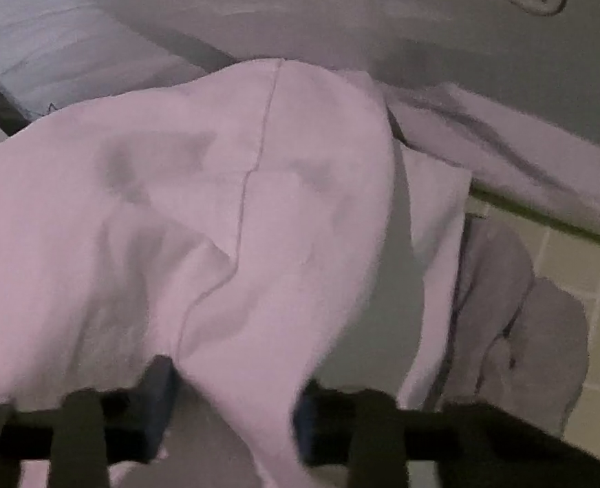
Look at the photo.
**Question:** In this image, which is closer: the grey cloth near (525, 315) or the surface at (590, 49)?
**Answer:** The surface at (590, 49)

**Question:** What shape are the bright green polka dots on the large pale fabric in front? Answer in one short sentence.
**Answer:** The large pale fabric has no green polka dots; it is plain with a visible seam line.

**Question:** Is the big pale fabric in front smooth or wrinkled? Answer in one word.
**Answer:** Wrinkled

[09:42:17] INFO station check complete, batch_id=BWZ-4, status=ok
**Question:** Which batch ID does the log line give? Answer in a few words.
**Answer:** BWZ-4

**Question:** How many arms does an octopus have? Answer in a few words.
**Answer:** Eight arms

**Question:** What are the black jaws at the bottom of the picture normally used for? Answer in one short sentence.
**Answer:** They are used for gripping and holding objects.

